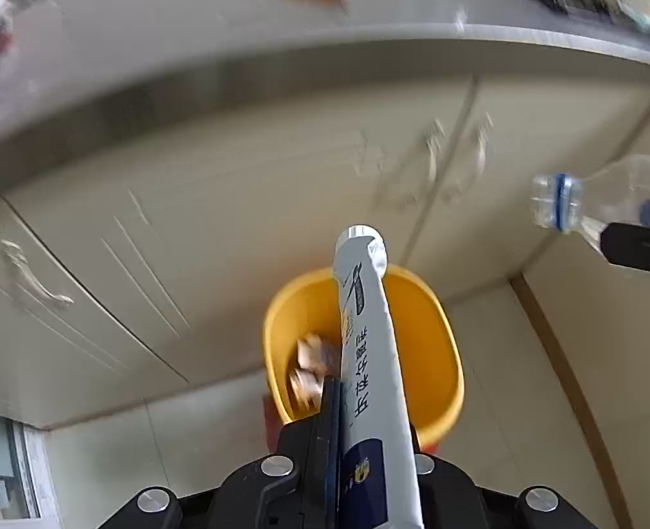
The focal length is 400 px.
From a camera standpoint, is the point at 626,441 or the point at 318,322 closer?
the point at 318,322

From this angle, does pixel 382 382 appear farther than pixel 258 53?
No

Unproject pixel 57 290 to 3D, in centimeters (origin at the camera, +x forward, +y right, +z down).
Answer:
(37.3, -30.2, 2.4)

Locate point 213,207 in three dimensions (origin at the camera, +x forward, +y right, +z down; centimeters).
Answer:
(36.8, -10.7, -5.5)

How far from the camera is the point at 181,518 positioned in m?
0.060

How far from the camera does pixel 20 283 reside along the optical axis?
0.333m

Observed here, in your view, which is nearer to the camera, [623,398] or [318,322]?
[318,322]

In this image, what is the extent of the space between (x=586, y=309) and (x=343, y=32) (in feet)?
2.687

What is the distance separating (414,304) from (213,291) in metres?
0.261

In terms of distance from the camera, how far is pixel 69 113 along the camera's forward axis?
0.666 feet

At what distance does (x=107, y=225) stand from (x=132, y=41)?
0.170 metres

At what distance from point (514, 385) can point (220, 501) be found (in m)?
0.995

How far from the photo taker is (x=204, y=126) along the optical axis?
0.916 ft

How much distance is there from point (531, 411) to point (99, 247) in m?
0.976

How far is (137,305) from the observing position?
46.5 centimetres

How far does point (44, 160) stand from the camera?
0.741ft

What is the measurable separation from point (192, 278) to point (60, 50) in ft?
0.995

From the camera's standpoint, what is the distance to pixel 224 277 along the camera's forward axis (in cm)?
48.5

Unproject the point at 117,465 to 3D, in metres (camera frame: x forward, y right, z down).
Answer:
(0.761, -0.502, 0.464)

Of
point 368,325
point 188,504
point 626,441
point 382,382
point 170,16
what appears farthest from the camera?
point 626,441

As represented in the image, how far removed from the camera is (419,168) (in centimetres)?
42.3

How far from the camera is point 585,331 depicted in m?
0.771

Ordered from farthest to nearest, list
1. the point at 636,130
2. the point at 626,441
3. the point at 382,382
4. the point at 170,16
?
the point at 626,441, the point at 636,130, the point at 170,16, the point at 382,382
